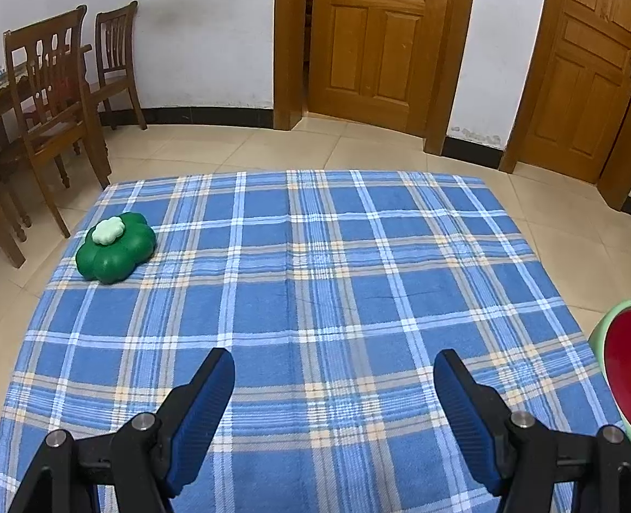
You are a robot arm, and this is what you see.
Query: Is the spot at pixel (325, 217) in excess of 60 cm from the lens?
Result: No.
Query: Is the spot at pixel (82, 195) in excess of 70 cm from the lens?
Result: Yes.
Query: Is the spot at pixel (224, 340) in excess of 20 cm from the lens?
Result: Yes.
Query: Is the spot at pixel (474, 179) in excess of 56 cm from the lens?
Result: No.
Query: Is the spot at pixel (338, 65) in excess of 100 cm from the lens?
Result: Yes.
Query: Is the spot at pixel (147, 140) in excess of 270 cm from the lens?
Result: No.
